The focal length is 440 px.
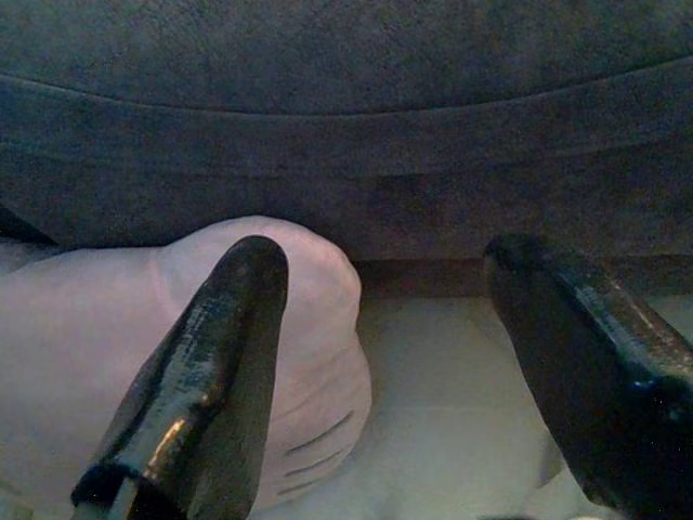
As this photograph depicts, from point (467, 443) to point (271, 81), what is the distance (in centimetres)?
47.5

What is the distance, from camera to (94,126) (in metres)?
0.248

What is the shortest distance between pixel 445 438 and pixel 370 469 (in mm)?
99

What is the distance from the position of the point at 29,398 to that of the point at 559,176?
1.238 ft

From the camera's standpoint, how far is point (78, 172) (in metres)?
0.269

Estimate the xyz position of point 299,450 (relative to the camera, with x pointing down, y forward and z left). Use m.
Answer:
(0.155, 0.347, 0.036)

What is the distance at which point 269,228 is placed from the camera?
0.265 meters

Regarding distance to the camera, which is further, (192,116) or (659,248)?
(659,248)

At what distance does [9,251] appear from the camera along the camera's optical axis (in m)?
0.336

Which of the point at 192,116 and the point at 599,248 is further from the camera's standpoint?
the point at 599,248

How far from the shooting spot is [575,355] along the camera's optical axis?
0.067 meters

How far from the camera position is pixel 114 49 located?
237 mm

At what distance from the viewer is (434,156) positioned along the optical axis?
247 millimetres

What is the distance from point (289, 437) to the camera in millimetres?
334

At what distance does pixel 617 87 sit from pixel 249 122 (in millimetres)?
198

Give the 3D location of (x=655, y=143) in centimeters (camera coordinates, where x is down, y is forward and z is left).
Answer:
(-6.2, 23.9, -17.2)

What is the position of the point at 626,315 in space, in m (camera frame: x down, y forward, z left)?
(0.009, 0.062, -0.040)

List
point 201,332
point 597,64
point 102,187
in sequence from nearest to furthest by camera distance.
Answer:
point 201,332 < point 597,64 < point 102,187

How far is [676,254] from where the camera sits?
0.292m

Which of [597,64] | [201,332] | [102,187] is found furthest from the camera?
[102,187]

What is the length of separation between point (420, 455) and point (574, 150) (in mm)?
412

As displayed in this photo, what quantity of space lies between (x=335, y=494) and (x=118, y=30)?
49.2 centimetres

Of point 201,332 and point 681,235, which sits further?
point 681,235
